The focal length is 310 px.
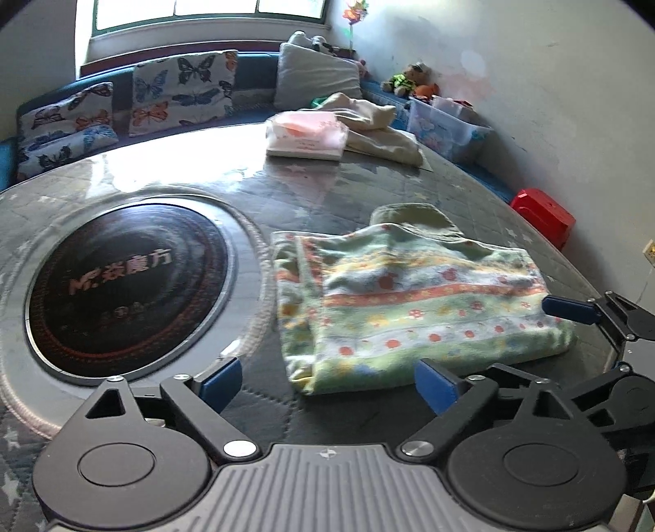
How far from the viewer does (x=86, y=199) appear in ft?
0.997

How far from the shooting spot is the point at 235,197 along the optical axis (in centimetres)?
34.3

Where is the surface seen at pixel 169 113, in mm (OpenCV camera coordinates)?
(-864, -938, 1277)

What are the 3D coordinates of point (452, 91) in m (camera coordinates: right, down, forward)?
(0.755, -1.207, 1.472)

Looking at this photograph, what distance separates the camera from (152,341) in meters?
0.204

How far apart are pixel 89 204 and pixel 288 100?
1682 mm

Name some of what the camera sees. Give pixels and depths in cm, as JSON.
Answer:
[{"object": "table", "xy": [348, 192], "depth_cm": 39.0}, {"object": "garment", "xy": [409, 303], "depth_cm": 24.5}]

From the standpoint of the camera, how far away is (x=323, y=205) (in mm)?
358

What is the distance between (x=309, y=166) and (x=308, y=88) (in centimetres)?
158.1

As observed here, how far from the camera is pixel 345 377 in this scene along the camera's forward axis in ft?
0.615

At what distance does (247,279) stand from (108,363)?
0.459 ft

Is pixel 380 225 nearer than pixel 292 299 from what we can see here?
No

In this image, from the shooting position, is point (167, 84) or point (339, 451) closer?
point (339, 451)

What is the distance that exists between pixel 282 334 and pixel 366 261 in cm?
10.2

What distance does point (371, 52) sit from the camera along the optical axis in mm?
1827

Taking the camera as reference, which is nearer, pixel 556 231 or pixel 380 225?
pixel 380 225

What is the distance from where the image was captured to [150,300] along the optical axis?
0.227 metres

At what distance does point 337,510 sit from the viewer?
0.142 feet
